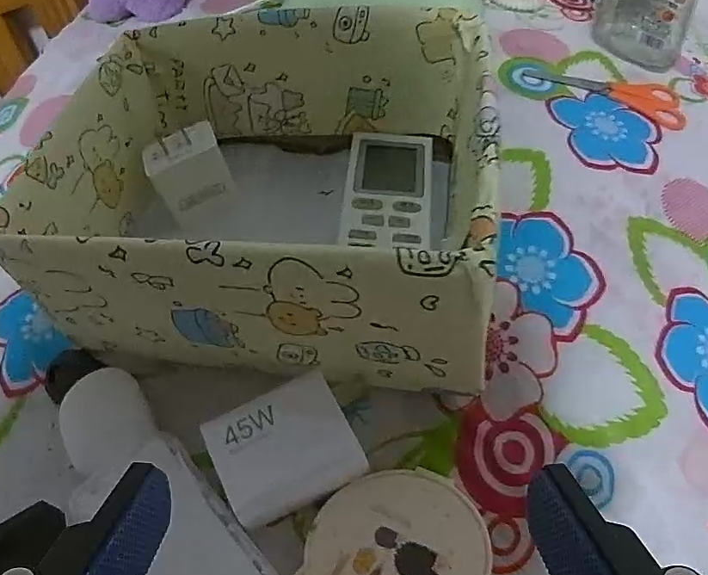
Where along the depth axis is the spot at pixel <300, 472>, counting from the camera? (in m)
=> Its depth is about 0.189 meters.
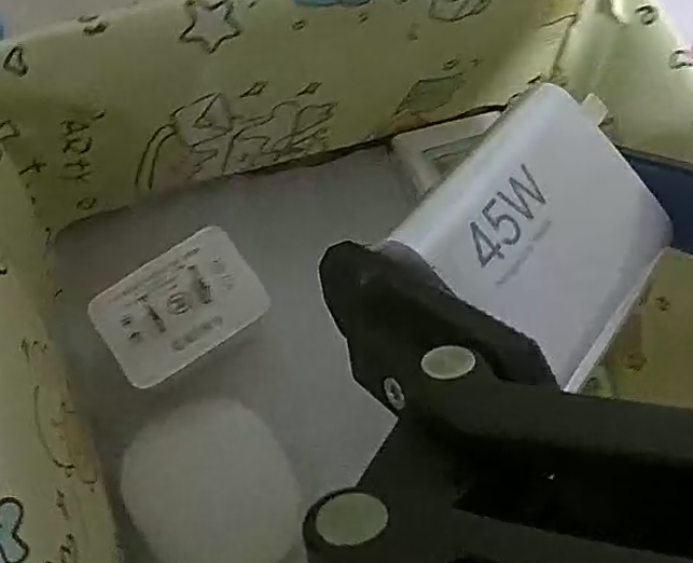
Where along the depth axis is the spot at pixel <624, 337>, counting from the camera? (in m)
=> Its depth is about 0.210 meters.
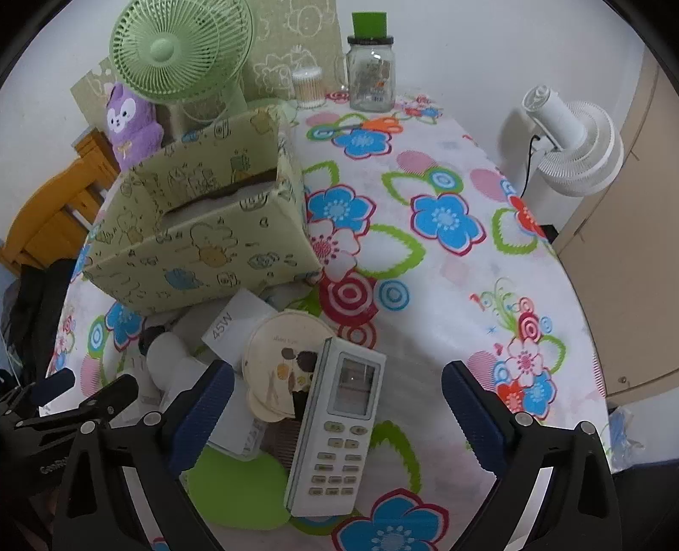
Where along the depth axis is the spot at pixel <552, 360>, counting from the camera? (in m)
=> Its depth is about 0.166 meters.
